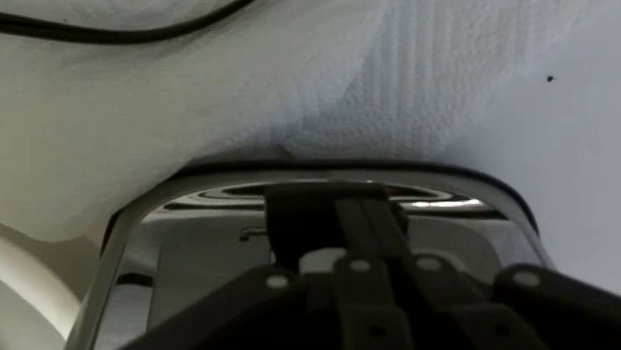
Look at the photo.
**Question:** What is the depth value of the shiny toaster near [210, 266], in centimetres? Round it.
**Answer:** It's roughly 19 centimetres from the lens.

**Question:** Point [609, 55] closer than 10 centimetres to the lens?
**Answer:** no

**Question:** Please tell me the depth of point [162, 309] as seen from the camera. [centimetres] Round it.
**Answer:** I'd estimate 17 centimetres.

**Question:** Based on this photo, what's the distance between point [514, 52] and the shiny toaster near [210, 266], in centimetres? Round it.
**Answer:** That's roughly 14 centimetres.

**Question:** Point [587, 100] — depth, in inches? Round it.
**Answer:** Depth: 10 inches.

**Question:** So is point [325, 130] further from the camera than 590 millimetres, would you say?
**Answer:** no

